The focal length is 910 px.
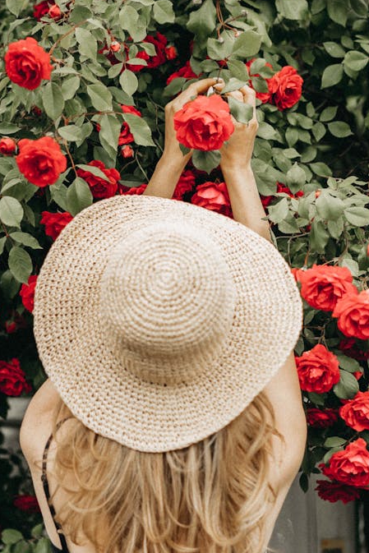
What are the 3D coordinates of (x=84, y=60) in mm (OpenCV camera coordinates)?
(-205, -442, 1836)

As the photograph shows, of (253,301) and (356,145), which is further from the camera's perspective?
(356,145)

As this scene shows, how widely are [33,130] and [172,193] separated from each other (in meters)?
0.33

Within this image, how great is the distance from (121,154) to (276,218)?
399 millimetres

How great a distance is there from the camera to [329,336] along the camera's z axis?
1.97m

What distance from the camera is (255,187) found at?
1.83 metres

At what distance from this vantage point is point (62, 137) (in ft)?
5.92

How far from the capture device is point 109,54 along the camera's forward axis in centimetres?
194

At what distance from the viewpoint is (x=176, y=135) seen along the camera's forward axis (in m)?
1.72

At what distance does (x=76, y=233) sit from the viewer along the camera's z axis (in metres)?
1.62

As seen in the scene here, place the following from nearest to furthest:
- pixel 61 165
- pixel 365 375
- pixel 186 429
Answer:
pixel 186 429 → pixel 61 165 → pixel 365 375

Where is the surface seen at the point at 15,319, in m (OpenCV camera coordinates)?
(-0.43, 0.11, 2.31)

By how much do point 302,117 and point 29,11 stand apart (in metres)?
0.75

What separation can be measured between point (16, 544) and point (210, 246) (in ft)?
4.19

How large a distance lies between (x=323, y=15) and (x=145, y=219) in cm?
93

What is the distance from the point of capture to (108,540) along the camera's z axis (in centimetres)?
150

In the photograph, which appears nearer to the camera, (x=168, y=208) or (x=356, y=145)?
(x=168, y=208)

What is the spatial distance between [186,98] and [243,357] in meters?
0.57

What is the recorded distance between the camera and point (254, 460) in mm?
1538

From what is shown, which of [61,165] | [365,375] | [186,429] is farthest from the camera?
[365,375]

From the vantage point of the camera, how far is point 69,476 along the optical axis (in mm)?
1554

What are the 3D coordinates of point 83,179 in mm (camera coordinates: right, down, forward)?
(-210, -202, 1885)

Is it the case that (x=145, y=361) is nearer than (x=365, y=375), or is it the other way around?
(x=145, y=361)
